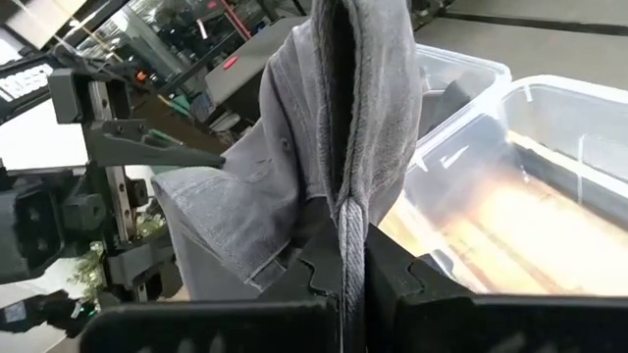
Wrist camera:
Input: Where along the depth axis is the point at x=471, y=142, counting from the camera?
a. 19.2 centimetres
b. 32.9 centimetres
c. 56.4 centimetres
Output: b. 32.9 centimetres
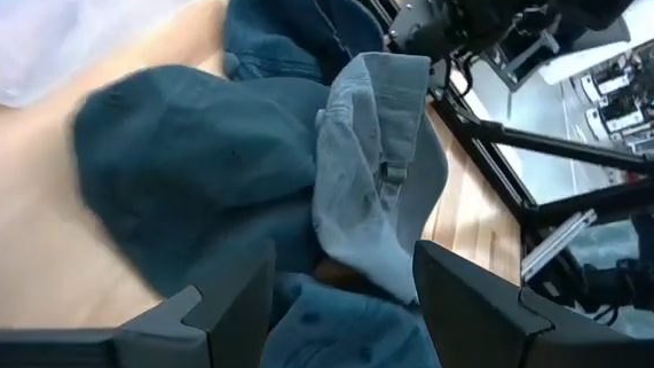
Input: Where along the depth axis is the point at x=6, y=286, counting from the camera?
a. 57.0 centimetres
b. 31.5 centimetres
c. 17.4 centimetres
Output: c. 17.4 centimetres
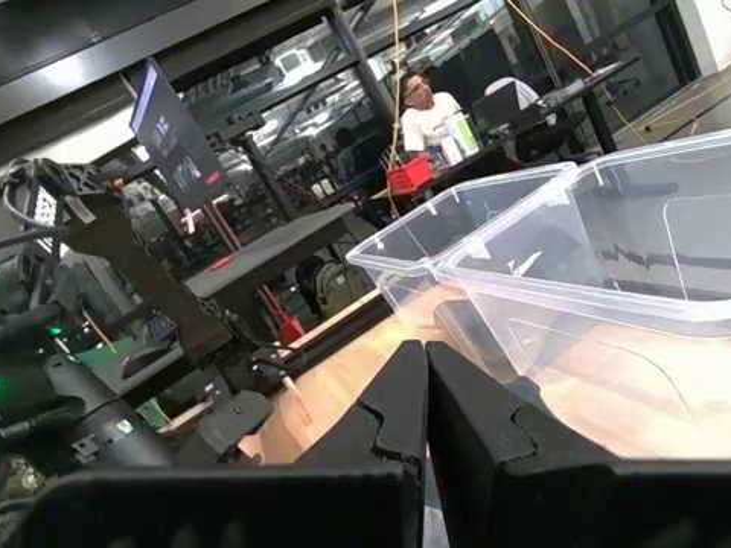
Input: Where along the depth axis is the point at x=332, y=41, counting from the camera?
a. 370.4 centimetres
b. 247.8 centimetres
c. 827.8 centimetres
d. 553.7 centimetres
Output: a. 370.4 centimetres
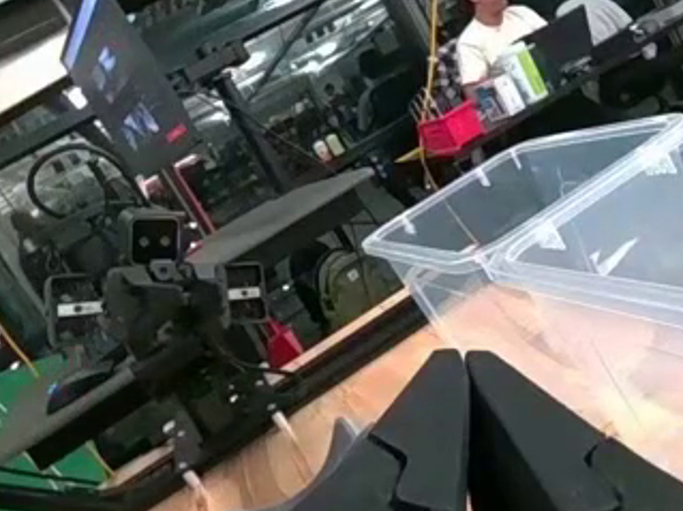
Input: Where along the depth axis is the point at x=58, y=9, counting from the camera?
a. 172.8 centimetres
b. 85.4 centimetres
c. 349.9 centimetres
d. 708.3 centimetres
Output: c. 349.9 centimetres
